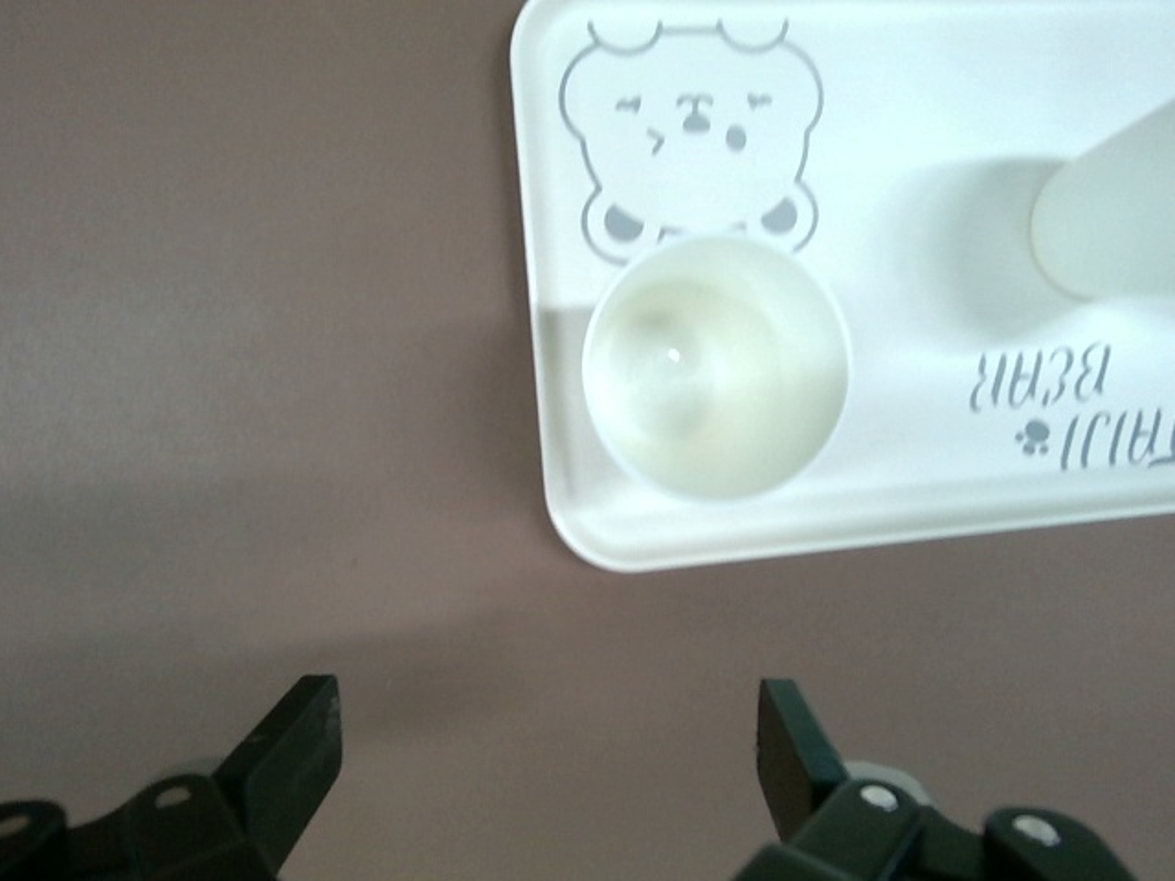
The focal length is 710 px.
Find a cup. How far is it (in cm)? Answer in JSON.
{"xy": [716, 347], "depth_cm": 28.1}
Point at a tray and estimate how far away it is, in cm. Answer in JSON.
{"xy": [884, 138], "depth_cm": 28.5}
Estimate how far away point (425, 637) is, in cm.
27.4
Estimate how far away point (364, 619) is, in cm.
27.0
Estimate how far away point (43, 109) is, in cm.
24.6
